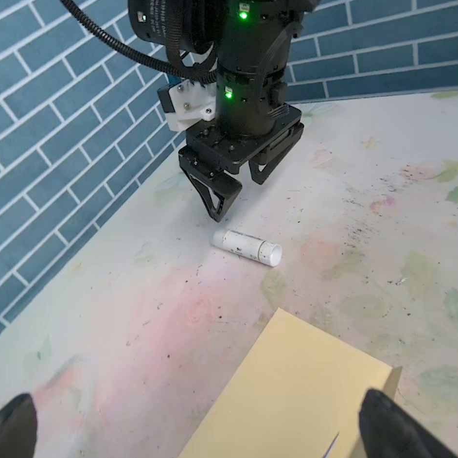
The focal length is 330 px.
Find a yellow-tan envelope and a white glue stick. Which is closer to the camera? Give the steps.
Yellow-tan envelope: pixel (287, 393), depth ≈ 28.4 cm
White glue stick: pixel (246, 246), depth ≈ 39.7 cm
Compare the depths: 28.4 < 39.7
Closer: yellow-tan envelope
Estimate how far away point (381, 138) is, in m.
0.46
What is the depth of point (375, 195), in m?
0.40
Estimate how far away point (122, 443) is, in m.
0.32
